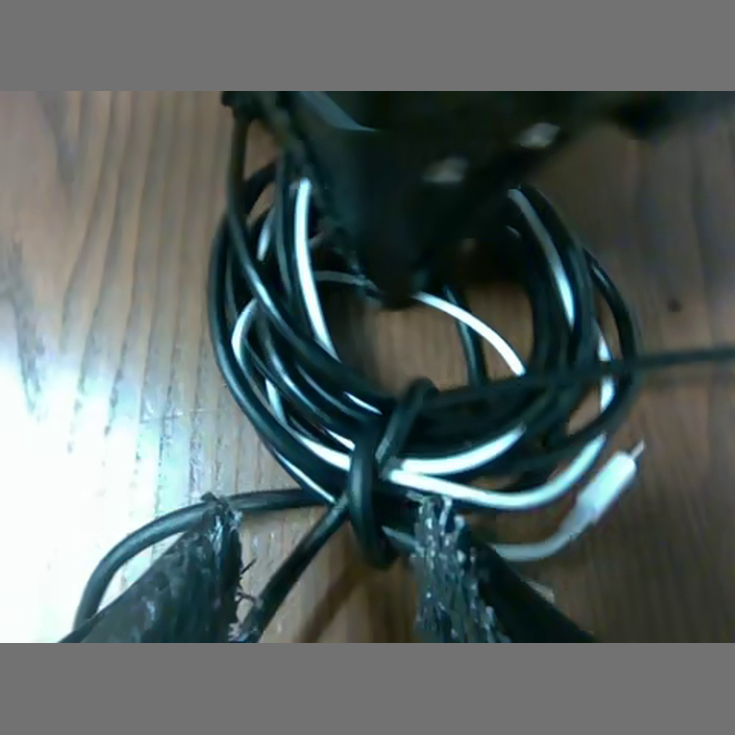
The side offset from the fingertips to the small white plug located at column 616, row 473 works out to 0.08 m right.
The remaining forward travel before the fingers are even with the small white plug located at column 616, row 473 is 0.04 m.
